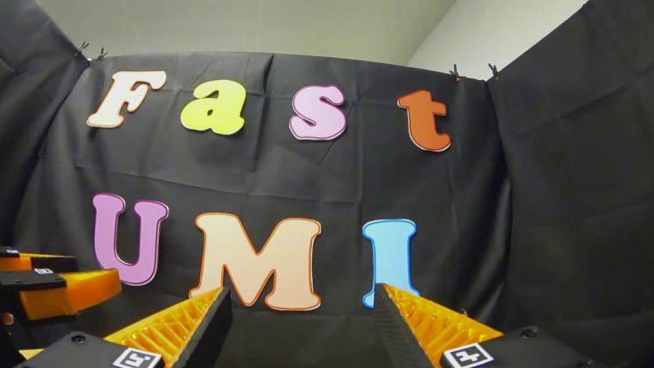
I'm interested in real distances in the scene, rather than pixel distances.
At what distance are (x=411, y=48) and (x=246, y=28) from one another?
4.789 ft

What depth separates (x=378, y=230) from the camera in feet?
2.683

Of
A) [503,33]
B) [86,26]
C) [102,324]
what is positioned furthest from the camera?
[86,26]

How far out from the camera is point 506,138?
0.978m

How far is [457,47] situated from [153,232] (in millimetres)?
2096

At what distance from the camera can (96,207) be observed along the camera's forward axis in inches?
26.91

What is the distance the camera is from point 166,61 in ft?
3.134

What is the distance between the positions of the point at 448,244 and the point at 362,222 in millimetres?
297

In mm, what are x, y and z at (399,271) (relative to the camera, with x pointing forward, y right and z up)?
(780, 214, -292)

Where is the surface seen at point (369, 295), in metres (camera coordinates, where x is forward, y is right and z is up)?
(0.743, 0.123, -0.357)

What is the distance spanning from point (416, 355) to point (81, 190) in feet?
3.448

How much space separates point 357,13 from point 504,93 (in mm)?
1438

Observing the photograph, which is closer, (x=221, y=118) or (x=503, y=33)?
(x=221, y=118)

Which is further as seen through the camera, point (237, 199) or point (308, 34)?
point (308, 34)

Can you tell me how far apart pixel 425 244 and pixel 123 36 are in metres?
3.007

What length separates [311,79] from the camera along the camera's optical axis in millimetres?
992

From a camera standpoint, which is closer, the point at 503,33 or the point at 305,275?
the point at 305,275

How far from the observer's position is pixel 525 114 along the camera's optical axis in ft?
2.917

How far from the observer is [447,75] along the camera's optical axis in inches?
43.26

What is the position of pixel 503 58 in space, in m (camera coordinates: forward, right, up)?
(1.191, 0.988, 0.739)

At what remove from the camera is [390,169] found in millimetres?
898

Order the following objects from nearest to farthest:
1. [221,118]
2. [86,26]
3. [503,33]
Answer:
[221,118] → [503,33] → [86,26]

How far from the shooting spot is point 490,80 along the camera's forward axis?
1.080 m
